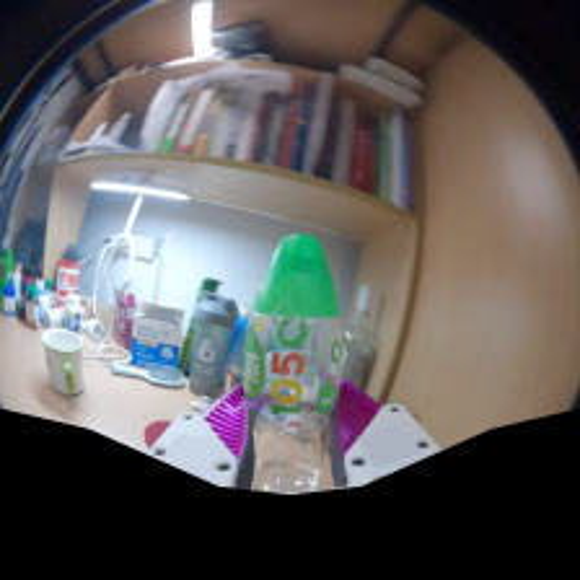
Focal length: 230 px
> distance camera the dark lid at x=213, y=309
16.3 inches
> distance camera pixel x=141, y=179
14.9 inches
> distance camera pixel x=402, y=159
15.3 inches
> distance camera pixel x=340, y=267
30.0 inches
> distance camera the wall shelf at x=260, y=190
17.0 inches
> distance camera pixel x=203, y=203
27.1 inches
